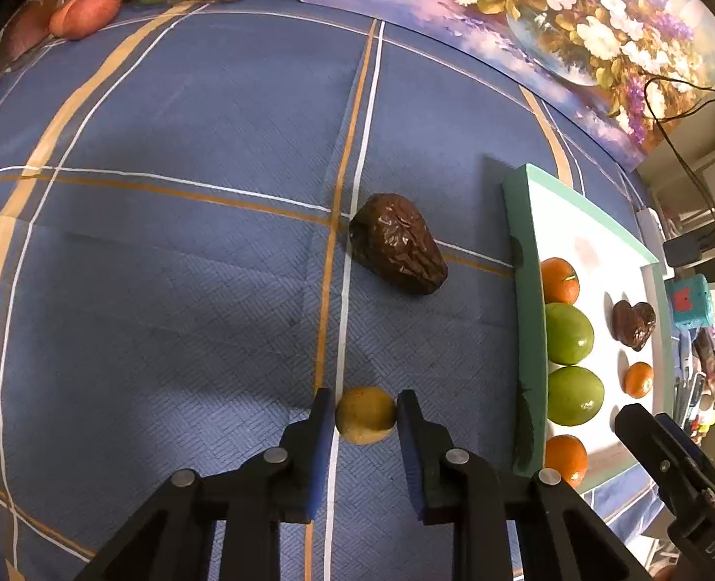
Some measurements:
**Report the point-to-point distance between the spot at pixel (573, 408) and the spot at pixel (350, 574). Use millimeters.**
154

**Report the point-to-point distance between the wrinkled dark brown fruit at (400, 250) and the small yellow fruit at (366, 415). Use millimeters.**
73

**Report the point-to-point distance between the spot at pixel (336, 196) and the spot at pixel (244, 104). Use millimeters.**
93

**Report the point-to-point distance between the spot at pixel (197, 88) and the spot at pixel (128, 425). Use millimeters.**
207

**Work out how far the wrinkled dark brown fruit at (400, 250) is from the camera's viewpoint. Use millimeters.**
138

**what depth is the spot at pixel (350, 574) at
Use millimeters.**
106

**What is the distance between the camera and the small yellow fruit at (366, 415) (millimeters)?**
115

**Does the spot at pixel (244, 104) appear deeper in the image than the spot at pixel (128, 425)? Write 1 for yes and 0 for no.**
1

